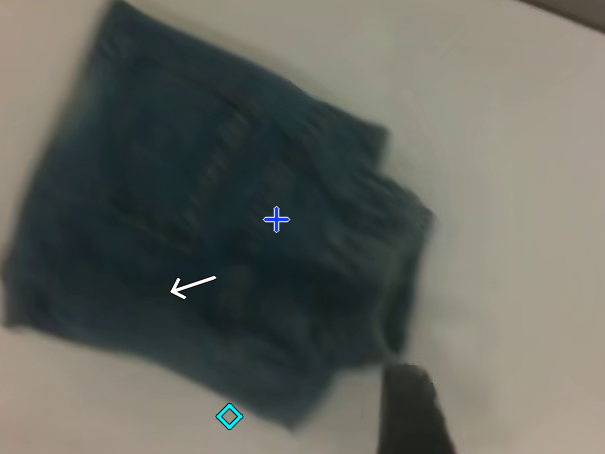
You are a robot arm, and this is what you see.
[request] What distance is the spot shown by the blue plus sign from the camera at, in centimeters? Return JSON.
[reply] {"estimate_cm": 45.5}
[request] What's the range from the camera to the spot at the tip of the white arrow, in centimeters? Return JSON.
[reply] {"estimate_cm": 45.7}
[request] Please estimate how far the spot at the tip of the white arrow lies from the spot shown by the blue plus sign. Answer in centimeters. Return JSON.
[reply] {"estimate_cm": 8.7}
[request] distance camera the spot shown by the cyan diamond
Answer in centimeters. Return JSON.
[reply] {"estimate_cm": 46.5}
